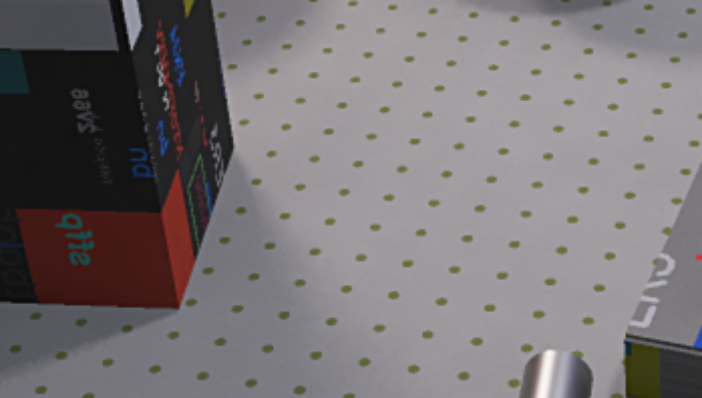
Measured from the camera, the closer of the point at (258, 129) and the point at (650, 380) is the point at (650, 380).
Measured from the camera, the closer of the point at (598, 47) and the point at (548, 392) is the point at (548, 392).
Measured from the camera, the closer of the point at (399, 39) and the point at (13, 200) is the point at (13, 200).
